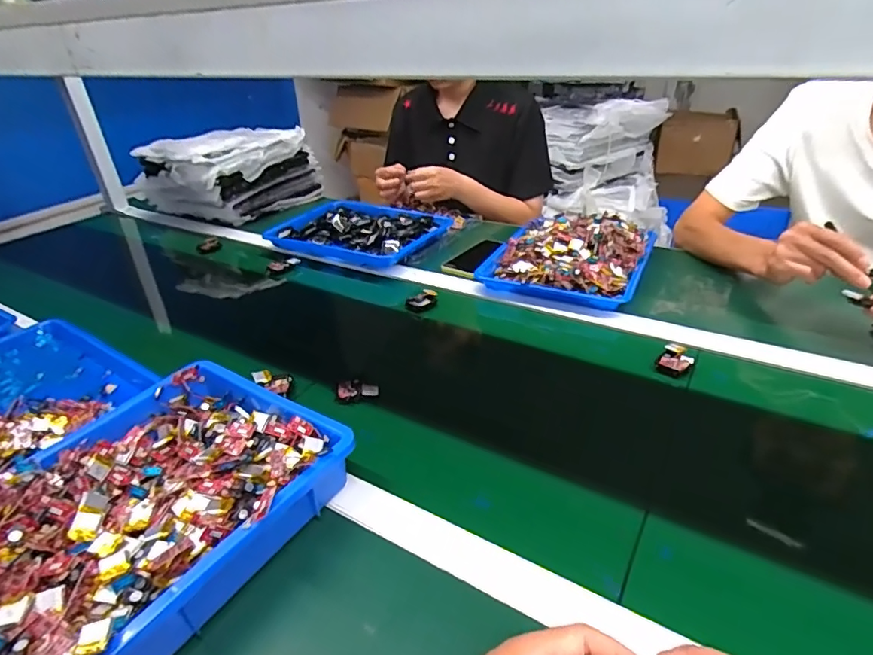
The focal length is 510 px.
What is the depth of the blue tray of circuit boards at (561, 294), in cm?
87.8
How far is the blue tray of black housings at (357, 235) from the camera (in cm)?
101.0
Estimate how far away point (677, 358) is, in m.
0.635
